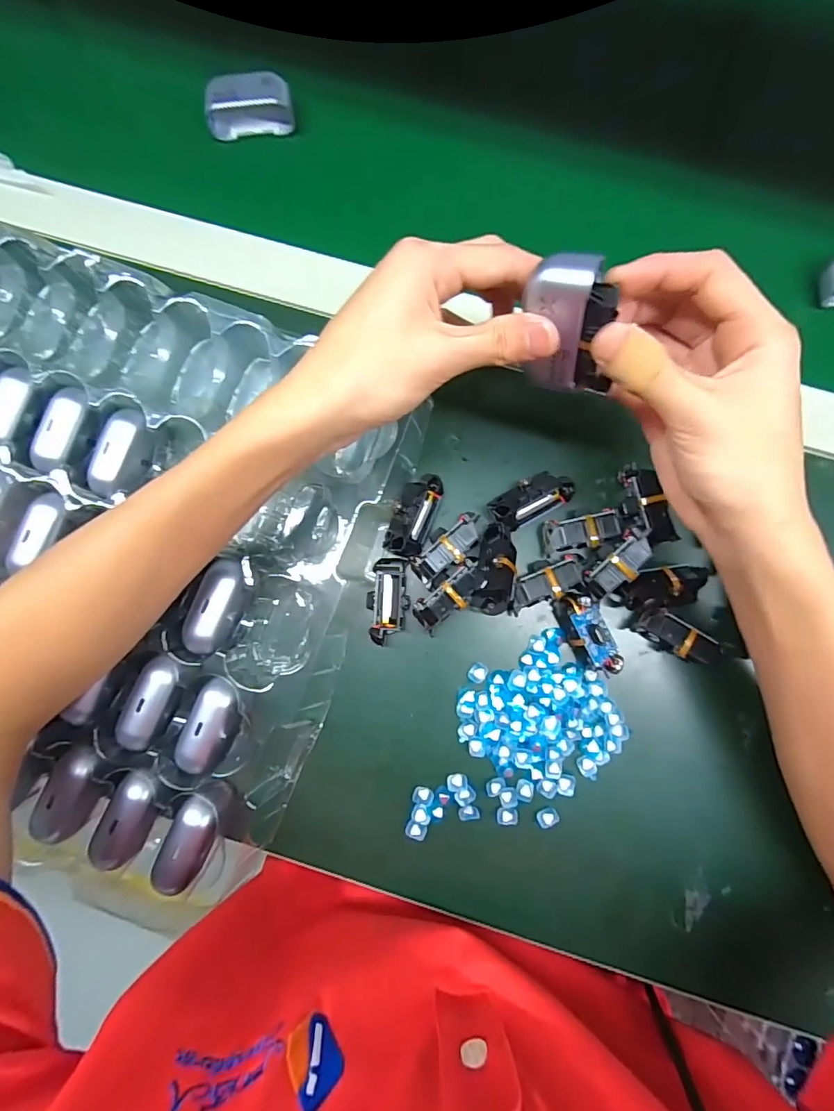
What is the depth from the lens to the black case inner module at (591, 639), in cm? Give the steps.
Opposite edges: (570, 593), (607, 674)
Physical span parallel to the image plane ~ 5.5 cm
Span in pixels = sqrt((607 - 570)**2 + (674 - 593)**2) = 89 px
Focal length ~ 480 px
Depth = focal length * physical span / span in pixels = 480 * 5.5 / 89 = 29.7 cm
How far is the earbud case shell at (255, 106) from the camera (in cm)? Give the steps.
Opposite edges: (204, 106), (293, 106)
Physical span parallel to the image plane ~ 6.3 cm
Span in pixels = 293 - 204 = 89 px
Depth = focal length * physical span / span in pixels = 480 * 6.3 / 89 = 34.0 cm
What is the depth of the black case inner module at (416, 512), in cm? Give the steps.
Opposite edges: (429, 474), (398, 557)
Physical span parallel to the image plane ~ 5.7 cm
Span in pixels = sqrt((429 - 398)**2 + (557 - 474)**2) = 89 px
Depth = focal length * physical span / span in pixels = 480 * 5.7 / 89 = 30.7 cm
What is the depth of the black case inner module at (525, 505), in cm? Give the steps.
Opposite edges: (492, 520), (568, 479)
Physical span parallel to the image plane ~ 5.6 cm
Span in pixels = sqrt((568 - 492)**2 + (520 - 479)**2) = 86 px
Depth = focal length * physical span / span in pixels = 480 * 5.6 / 86 = 31.3 cm
